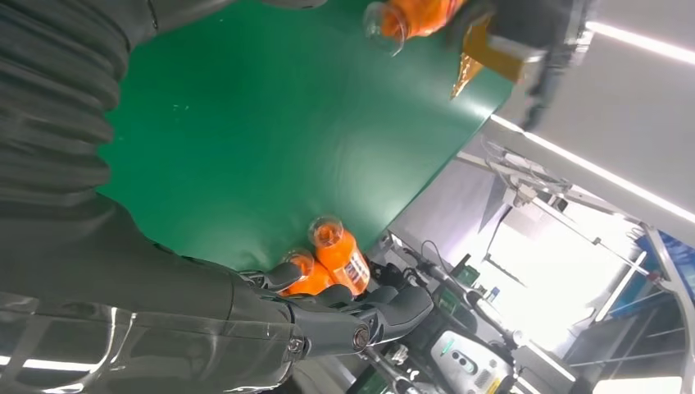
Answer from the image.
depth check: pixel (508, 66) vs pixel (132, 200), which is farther pixel (508, 66)
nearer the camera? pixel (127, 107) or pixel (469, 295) pixel (127, 107)
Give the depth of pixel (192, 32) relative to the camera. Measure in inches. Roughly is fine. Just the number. 12
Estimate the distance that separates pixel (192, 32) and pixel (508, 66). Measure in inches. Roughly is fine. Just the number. 19
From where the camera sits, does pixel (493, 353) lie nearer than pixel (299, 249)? Nope
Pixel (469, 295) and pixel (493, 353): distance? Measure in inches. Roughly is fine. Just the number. 11
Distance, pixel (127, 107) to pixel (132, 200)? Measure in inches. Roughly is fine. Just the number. 4
